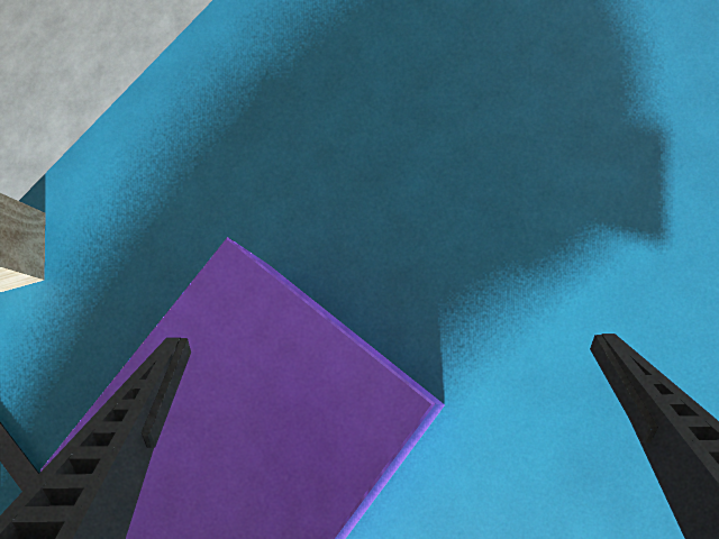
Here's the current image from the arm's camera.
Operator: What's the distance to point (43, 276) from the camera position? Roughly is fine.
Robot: approximately 10 inches
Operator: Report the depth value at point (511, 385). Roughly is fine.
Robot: approximately 7 inches
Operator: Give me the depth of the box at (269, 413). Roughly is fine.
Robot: approximately 7 inches
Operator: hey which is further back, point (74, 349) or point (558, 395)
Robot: point (74, 349)
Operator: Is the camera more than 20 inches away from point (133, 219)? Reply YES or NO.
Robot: NO
